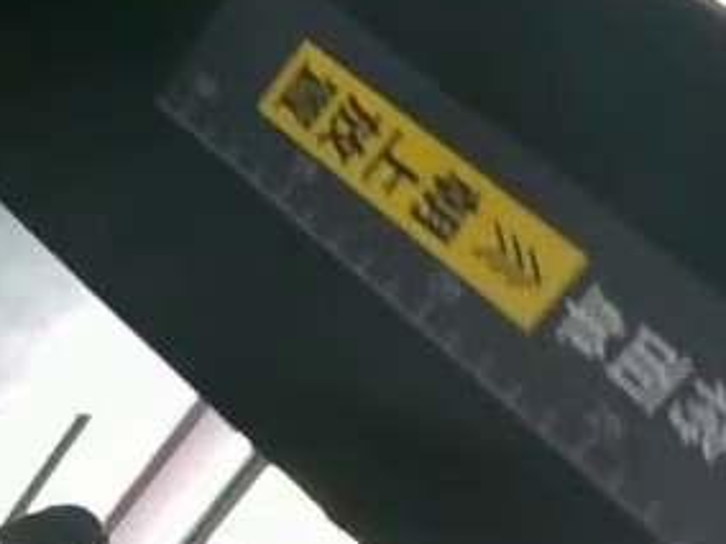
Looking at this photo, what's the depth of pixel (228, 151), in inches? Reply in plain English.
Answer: From the lens, pixel (228, 151) is about 11.2 inches away.
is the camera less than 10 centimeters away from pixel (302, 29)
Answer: No.
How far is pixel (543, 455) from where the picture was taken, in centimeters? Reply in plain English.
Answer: In this image, the depth of pixel (543, 455) is roughly 24.5 centimeters.
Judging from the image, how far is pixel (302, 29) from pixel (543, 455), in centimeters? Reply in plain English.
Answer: Taking depth into account, pixel (302, 29) and pixel (543, 455) are 12.0 centimeters apart.
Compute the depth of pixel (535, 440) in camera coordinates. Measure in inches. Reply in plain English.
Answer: The distance from the camera to pixel (535, 440) is 9.7 inches.
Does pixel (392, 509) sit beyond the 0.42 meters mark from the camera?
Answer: No.
